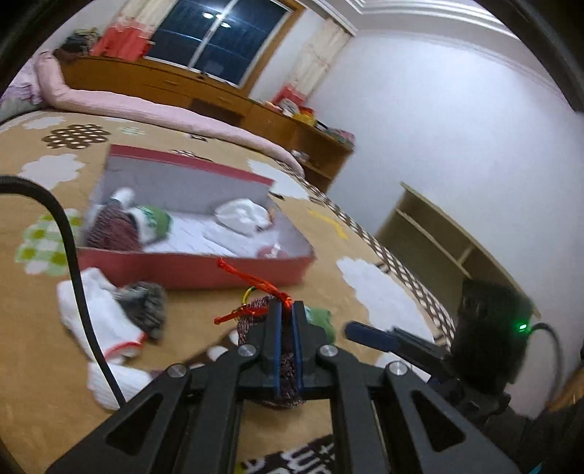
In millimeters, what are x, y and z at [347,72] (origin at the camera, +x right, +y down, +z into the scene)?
(790, -2161, 1998)

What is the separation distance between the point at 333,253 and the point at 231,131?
0.85 metres

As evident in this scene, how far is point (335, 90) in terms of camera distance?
213.7 cm

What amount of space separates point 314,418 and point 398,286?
0.43m

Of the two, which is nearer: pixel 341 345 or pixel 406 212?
pixel 341 345

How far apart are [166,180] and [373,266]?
0.48 m

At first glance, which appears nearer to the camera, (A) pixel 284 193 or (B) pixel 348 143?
(A) pixel 284 193

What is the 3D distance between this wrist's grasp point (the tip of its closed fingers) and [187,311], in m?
0.11

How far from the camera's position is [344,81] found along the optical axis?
6.655 ft

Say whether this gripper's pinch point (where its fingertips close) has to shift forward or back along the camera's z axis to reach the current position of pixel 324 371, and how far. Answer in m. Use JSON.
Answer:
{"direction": "back", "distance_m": 0.058}

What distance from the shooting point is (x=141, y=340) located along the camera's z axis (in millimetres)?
139

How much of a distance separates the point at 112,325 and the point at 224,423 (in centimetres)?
13.1

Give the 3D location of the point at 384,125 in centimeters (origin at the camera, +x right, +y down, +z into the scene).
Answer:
(94.3, -114.7, 167.6)

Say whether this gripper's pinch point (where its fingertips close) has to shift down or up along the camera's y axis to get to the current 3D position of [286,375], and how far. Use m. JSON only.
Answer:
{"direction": "down", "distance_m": 0.032}

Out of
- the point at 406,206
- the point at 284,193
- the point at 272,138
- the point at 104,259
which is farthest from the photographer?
the point at 272,138

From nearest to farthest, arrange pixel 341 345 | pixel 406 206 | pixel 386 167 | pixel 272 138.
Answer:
pixel 341 345
pixel 406 206
pixel 386 167
pixel 272 138

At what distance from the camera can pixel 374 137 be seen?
5.798ft

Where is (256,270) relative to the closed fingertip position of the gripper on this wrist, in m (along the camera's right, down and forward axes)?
(-0.029, -0.011, 0.116)

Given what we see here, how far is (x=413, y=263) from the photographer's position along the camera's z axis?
4.031 ft

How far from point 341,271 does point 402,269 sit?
34.1 centimetres

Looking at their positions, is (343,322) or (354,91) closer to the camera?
(343,322)

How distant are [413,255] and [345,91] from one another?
2.02 metres

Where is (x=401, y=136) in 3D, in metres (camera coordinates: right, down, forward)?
(1.029, -0.977, 1.555)

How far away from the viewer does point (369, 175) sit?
5.936 feet

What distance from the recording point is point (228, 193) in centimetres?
34.7

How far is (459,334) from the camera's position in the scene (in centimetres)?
15.3

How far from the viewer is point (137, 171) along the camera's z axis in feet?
0.81
